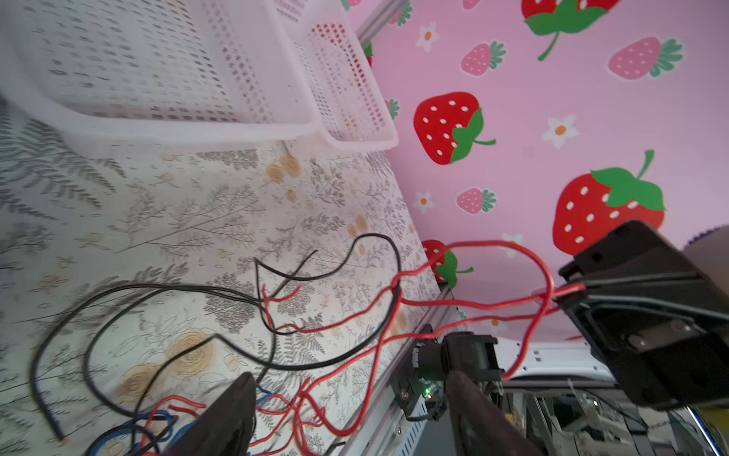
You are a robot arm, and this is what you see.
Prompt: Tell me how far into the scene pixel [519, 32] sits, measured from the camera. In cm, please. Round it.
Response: roughly 56 centimeters

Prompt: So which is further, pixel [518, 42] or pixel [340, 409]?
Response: pixel [518, 42]

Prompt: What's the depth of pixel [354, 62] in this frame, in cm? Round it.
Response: roughly 54 centimeters

